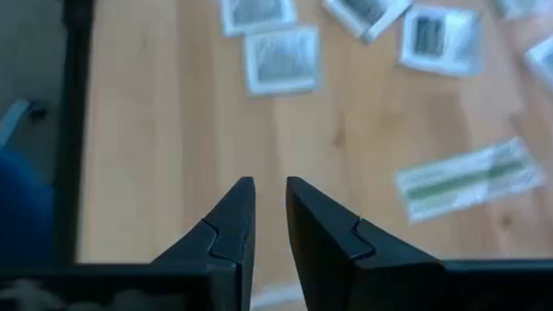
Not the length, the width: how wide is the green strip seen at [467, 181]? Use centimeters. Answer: 3.3
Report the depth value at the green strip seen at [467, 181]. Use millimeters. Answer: 223
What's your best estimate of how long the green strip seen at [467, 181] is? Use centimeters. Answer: 9.4
